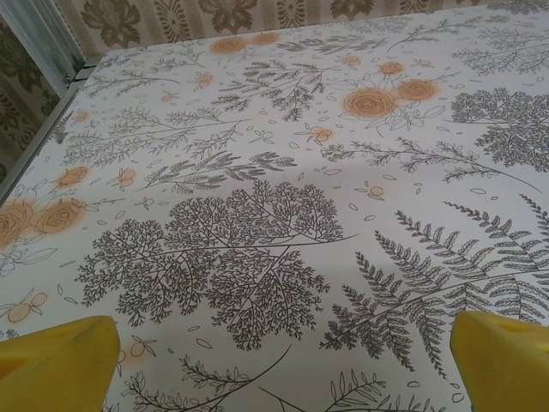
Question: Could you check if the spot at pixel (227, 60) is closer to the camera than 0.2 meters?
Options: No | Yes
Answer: No

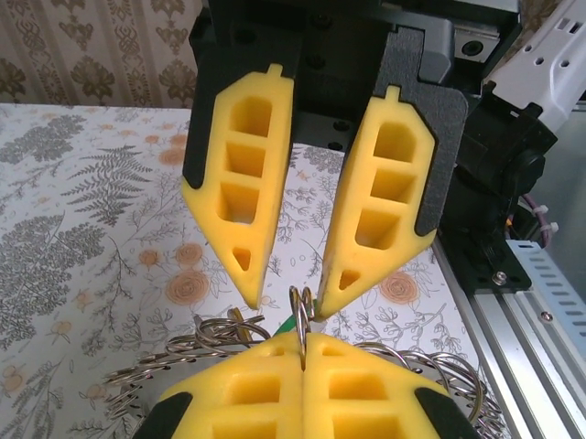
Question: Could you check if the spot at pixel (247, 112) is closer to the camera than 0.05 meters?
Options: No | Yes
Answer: No

